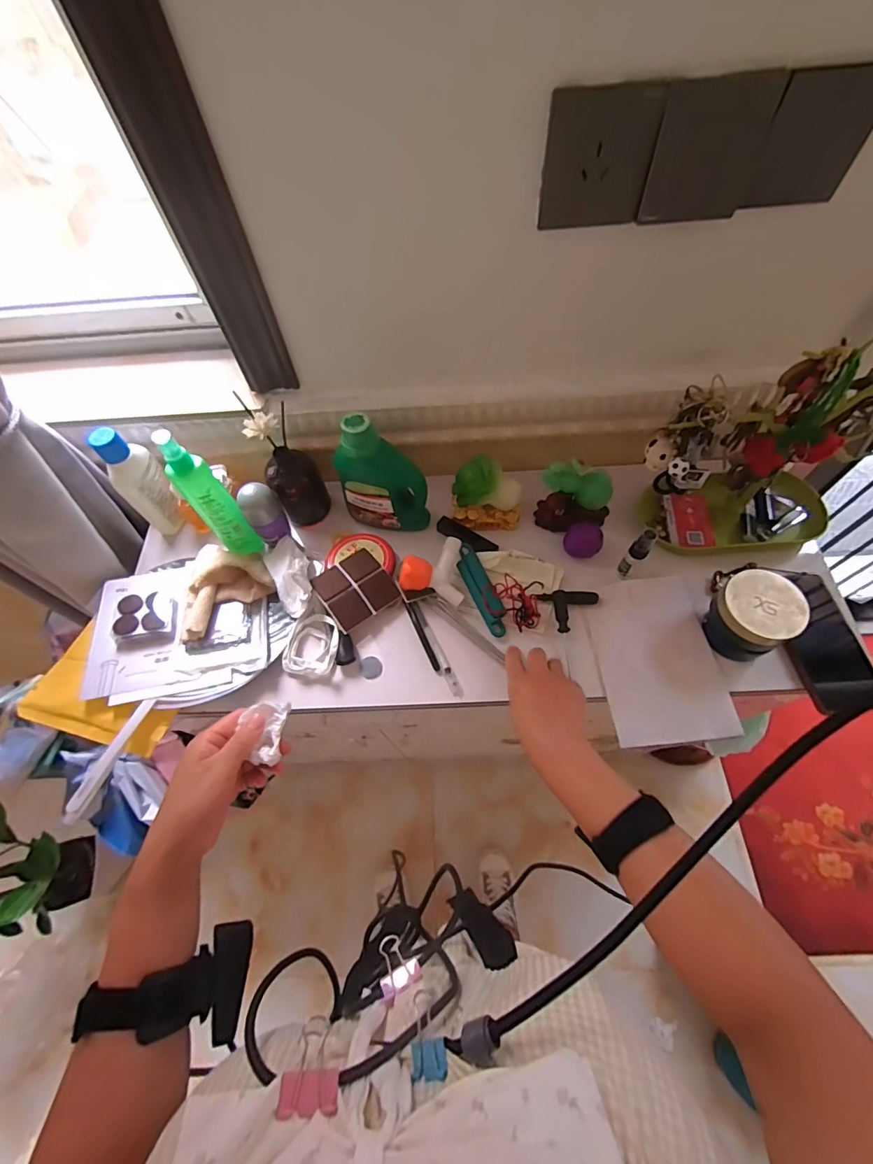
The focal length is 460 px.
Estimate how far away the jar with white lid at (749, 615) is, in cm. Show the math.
Edges: (702, 619), (810, 619)
Physical size ~ 11.8 cm
Size in pixels = 810 - 702 = 108 px
Depth = focal length * physical size / size in pixels = 460 * 11.8 / 108 = 50.3 cm
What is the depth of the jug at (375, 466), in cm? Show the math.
Edges: (361, 414), (398, 531)
Physical size ~ 14.7 cm
Size in pixels = sqrt((398 - 361)**2 + (531 - 414)**2) = 123 px
Depth = focal length * physical size / size in pixels = 460 * 14.7 / 123 = 55.0 cm
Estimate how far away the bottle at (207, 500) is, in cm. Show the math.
Edges: (156, 430), (251, 555)
Physical size ~ 18.1 cm
Size in pixels = sqrt((251 - 156)**2 + (555 - 430)**2) = 157 px
Depth = focal length * physical size / size in pixels = 460 * 18.1 / 157 = 53.0 cm
